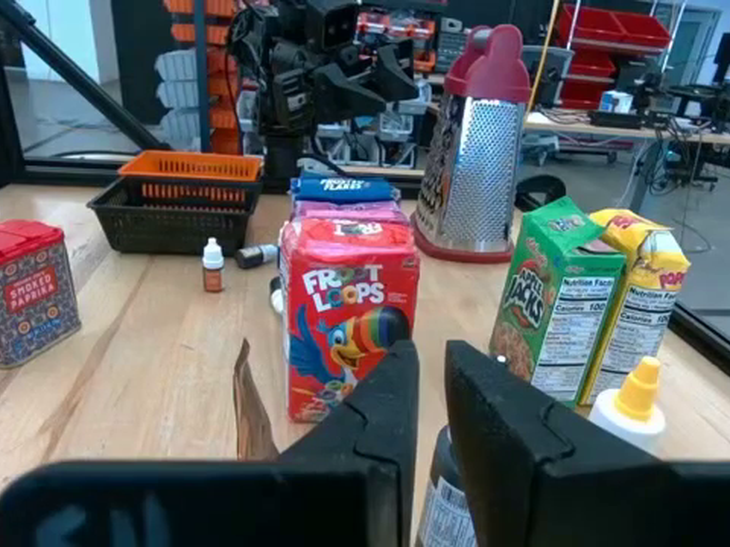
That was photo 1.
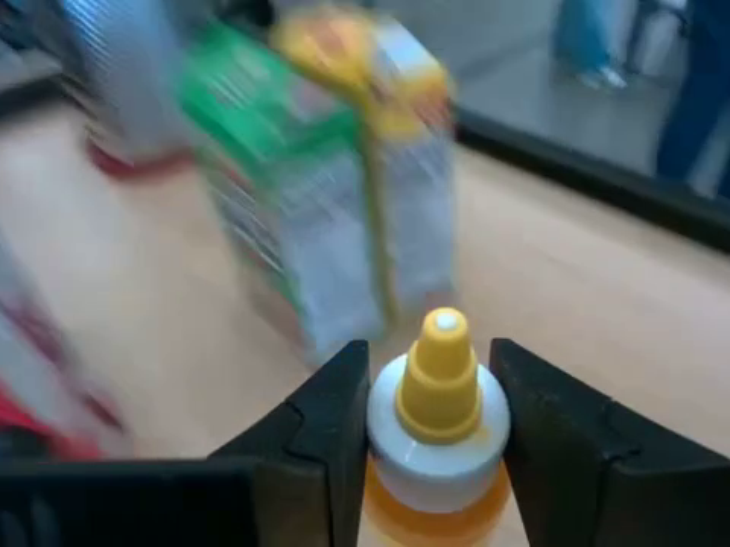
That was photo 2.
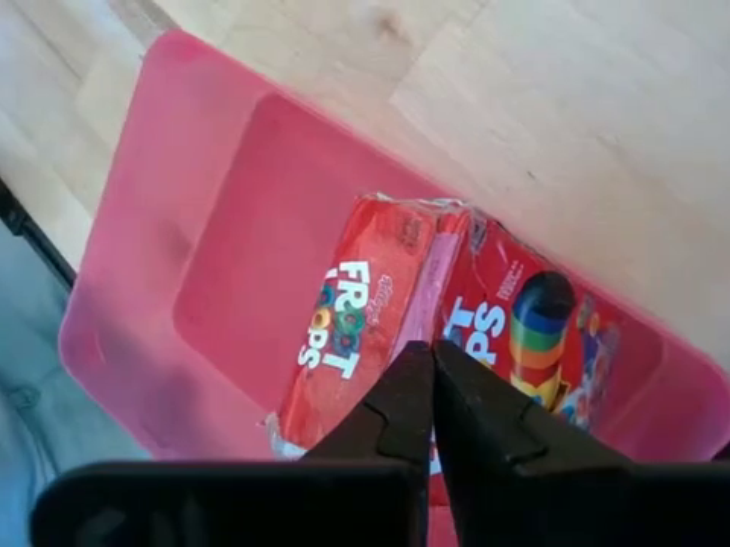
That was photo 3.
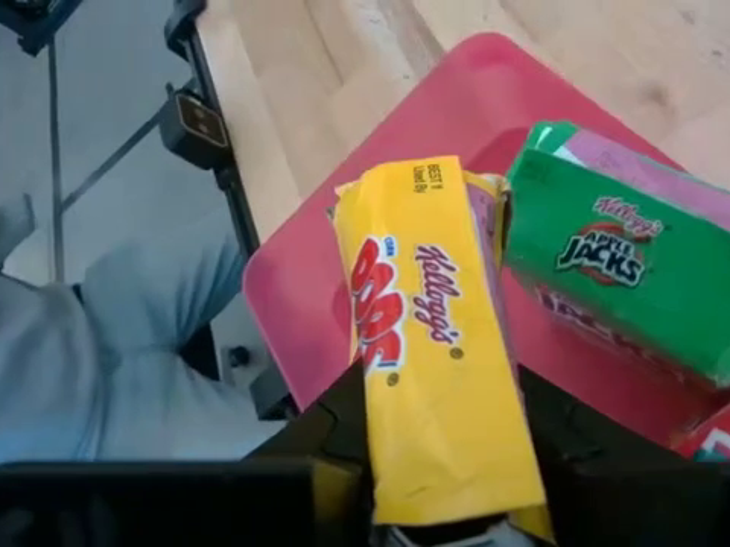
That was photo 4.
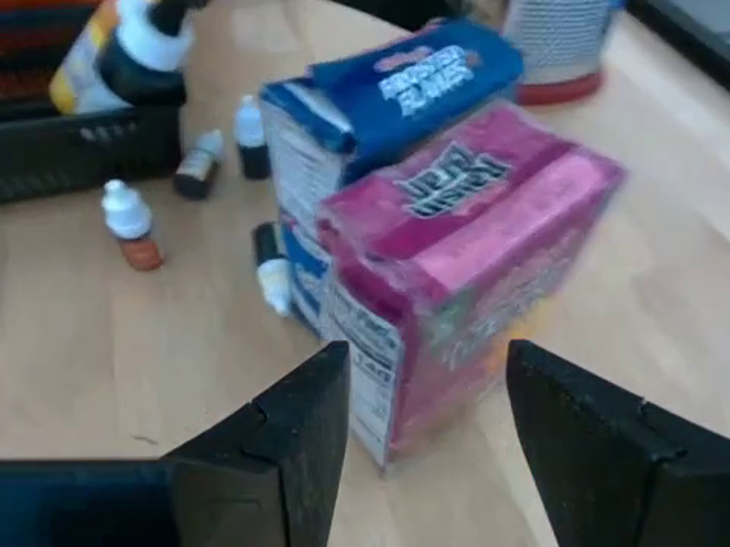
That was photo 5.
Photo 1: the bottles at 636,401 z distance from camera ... 19.2 cm.
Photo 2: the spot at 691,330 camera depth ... 23.4 cm.
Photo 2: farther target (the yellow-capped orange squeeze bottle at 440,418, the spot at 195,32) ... The spot at 195,32.
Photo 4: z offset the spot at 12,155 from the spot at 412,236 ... 284.7 cm.
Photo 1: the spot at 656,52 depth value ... 472.1 cm.
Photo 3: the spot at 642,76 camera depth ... 19.0 cm.
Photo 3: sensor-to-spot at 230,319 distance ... 30.3 cm.
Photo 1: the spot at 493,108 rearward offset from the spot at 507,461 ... 43.7 cm.
